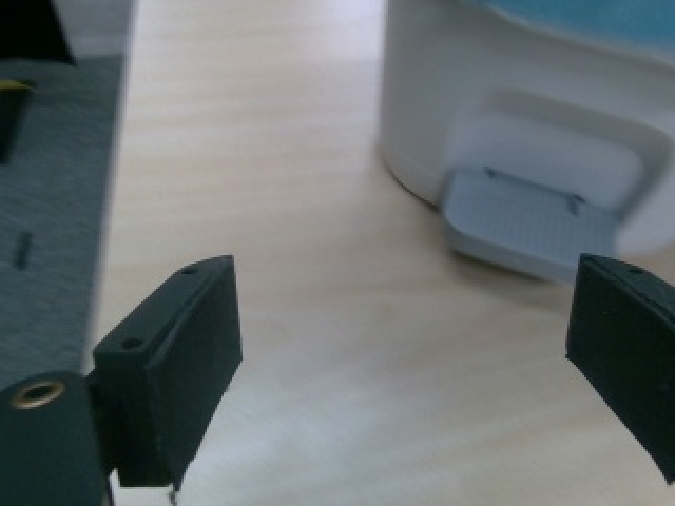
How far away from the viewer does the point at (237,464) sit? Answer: 15.1 cm
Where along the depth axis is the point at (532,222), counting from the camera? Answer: 18.5 cm
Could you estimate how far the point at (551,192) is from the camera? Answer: 19.5 cm
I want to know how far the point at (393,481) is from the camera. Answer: 15.0 cm
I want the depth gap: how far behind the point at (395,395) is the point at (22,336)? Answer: 81.0 cm
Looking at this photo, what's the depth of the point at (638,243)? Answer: 20.5 cm
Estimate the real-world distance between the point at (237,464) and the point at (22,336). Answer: 103.8 cm
